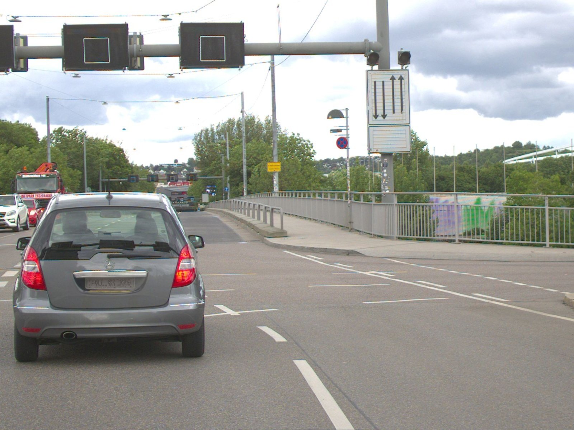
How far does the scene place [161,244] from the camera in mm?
11147

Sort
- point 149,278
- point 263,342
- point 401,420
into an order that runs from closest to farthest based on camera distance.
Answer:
point 401,420, point 149,278, point 263,342

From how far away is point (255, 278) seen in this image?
22649 mm

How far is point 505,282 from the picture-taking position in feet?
69.9

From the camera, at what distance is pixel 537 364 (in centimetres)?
1104

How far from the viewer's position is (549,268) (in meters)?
25.3

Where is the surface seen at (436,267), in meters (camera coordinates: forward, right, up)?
(26.10, 3.17, -1.11)

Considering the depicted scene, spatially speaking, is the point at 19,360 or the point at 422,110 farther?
the point at 422,110

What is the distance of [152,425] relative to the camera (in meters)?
8.30

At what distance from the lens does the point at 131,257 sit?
10626mm

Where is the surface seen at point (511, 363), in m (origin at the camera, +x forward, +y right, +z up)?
(11.15, 2.03, -1.35)

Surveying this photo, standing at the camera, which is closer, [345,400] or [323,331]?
[345,400]

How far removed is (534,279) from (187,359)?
39.0 feet

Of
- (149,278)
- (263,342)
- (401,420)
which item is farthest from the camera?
(263,342)

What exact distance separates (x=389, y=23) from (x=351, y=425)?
2827 cm

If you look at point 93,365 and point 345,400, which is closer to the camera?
point 345,400

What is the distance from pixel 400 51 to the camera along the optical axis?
3551 centimetres

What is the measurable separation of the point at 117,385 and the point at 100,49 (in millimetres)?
25492

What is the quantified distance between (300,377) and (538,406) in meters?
2.31

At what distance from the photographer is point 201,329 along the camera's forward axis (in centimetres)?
1079

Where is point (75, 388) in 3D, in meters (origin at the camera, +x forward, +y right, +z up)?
(9.92, -1.70, -1.39)

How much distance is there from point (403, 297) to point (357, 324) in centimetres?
385

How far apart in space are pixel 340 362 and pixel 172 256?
188 cm
